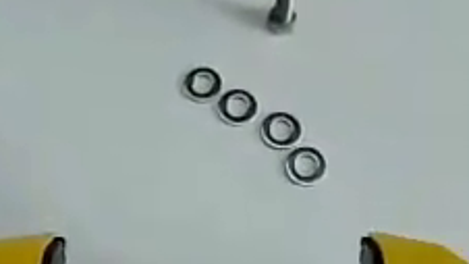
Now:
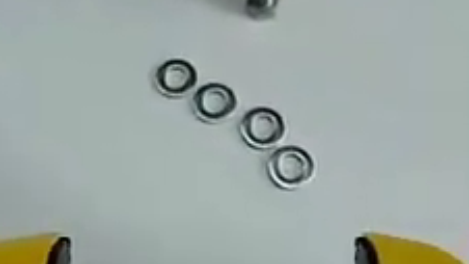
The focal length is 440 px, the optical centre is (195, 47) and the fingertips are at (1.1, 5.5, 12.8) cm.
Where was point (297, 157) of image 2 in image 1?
[311, 158]
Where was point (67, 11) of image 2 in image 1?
[98, 21]
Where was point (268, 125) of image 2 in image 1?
[286, 128]
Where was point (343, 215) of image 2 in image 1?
[352, 211]
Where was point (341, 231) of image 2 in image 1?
[348, 231]
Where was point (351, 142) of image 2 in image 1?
[360, 146]
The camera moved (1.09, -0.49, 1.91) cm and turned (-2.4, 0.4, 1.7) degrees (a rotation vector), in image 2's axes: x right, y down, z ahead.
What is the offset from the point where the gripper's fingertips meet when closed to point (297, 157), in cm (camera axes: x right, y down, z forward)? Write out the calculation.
Same point in image 1: (311, 158)
Lens distortion: small
Without the rotation = (311, 158) rotated by (2.4, -0.4, -1.7) degrees = (310, 135)
Parallax in y = 135 - 157 = -22 px
Pixels from centre = 135 - 47 = 88 px
Depth = (focal length * move down - pixels from centre * move ahead) / parallax = (440 * (-0.49) - 88 * 1.91) / (-22) = (-215.6 - 168.08) / (-22) = -383.68 / (-22) = 17.4 cm
Right of the camera ~ 4.2 cm
Down from the camera ~ 4.6 cm
Offset = (right, down, depth) - fingertips = (4.2, 4.6, 17.4) - (1.1, 5.5, 12.8) = (3.1, -0.9, 4.6) cm
If I closed now, would that point be between the fingertips? no
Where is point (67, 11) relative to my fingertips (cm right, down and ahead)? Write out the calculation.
Same point in image 1: (98, 21)
Lens distortion: too large to triangulate
Depth by eye ~ 23.5 cm
Right of the camera ~ -7.1 cm
Down from the camera ~ -2.0 cm
Offset = (right, down, depth) - fingertips = (-7.1, -2.0, 23.5) - (1.1, 5.5, 12.8) = (-8.2, -7.5, 10.7) cm
If I closed now, would that point be between the fingertips? no
